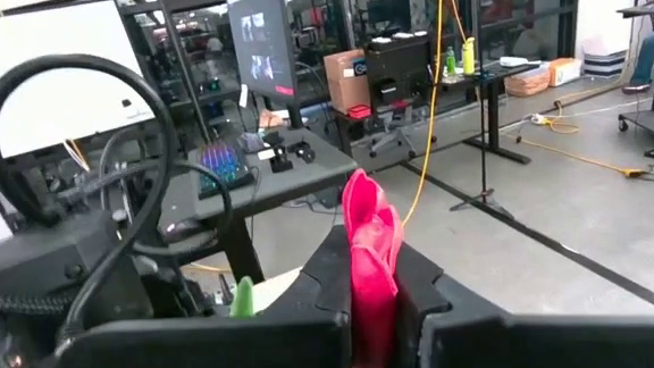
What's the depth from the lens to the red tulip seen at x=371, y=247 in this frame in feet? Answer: approx. 0.3 feet
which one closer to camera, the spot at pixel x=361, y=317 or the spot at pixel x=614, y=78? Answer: the spot at pixel x=361, y=317
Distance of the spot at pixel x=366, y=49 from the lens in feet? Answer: approx. 7.3 feet
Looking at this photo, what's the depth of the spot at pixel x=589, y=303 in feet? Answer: approx. 5.4 feet
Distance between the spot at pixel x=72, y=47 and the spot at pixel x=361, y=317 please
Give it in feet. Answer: approx. 10.7 feet
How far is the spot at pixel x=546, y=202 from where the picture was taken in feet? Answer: approx. 7.9 feet
